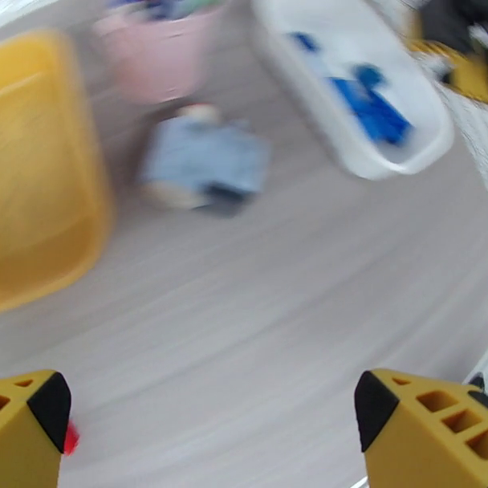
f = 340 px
Operator: teleop check: sideways distance from claw to the pink cup? Measure in centimetres. Round it.
Robot: 4 centimeters to the left.
Operator: what depth is the pink cup at
Measure in centimetres. Round it.
Robot: 24 centimeters.
Operator: Should the gripper go up or down in the onboard camera view so it's aimed squarely at the pink cup?
Robot: Up.
